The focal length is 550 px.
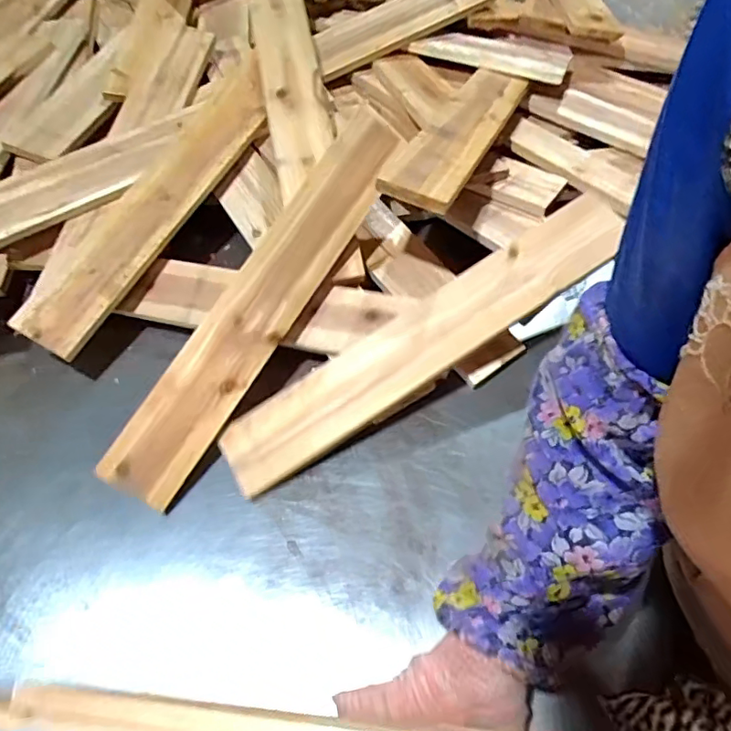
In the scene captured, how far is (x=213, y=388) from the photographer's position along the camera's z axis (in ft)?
1.894

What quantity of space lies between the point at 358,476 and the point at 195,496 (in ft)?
0.559

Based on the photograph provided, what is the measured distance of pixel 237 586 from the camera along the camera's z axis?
53.2 cm

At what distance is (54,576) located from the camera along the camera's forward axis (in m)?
0.538

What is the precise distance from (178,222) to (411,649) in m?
0.554

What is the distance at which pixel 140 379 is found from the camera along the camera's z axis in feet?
2.160

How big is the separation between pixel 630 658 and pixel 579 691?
5.1cm

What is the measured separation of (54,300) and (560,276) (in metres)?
0.566

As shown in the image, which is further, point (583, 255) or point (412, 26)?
point (412, 26)

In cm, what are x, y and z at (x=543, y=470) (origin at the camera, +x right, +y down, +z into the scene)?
(12.0, 7.1, 37.2)

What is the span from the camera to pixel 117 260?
658mm

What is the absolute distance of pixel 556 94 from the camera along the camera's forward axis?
2.658 ft

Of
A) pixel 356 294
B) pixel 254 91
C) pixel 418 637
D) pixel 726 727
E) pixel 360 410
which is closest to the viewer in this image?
pixel 726 727

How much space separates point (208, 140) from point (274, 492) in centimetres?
47.6

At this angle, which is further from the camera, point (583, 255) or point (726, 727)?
point (583, 255)

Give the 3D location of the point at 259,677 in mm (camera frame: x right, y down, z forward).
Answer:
(-95, 278, 490)

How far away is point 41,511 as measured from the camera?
580 millimetres

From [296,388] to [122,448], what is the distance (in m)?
0.185

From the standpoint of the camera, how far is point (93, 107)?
0.806 meters

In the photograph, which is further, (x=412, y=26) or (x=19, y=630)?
(x=412, y=26)

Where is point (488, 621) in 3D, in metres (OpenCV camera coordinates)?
(0.089, 0.185, 0.397)

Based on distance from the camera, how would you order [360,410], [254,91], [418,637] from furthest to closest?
[254,91], [360,410], [418,637]

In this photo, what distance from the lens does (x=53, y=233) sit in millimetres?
709
